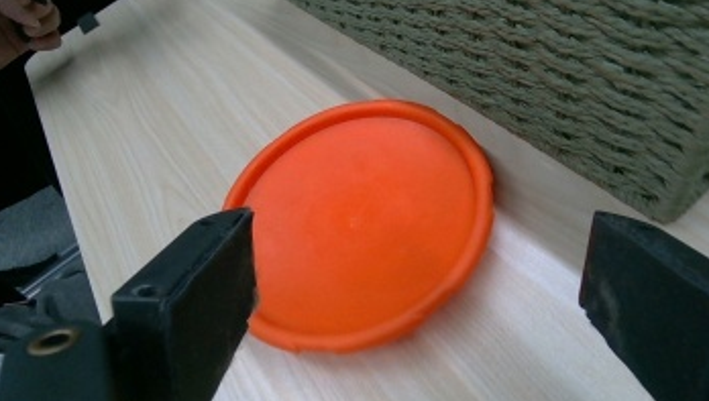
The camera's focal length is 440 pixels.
At which pixel can you see the basket wall, and how far away, in cm?
Answer:
(597,60), 16.1 centimetres
Give the depth of the spot at (56,204) relative to the camera.
Answer:
158.9 centimetres
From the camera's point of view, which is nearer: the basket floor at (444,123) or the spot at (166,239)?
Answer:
not in frame
Where in the image do you see the disc, and how far from the camera (in cm)?
Answer:
(365,222), 23.5 centimetres
